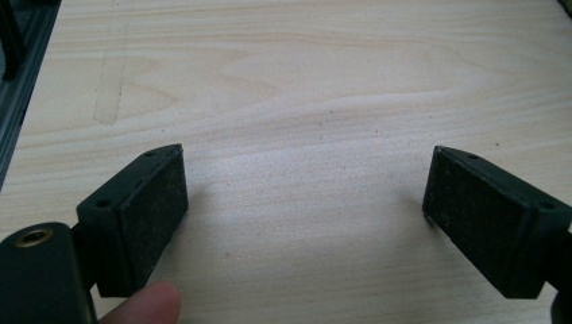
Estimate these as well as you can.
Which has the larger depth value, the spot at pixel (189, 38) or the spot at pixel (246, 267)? the spot at pixel (189, 38)
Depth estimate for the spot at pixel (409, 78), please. 13.8 centimetres
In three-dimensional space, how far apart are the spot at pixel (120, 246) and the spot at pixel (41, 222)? 6.8 centimetres
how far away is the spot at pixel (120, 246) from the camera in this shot 6.4 centimetres
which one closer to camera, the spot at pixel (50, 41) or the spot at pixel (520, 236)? the spot at pixel (520, 236)
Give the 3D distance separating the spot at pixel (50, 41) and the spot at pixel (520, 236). 20.3 centimetres
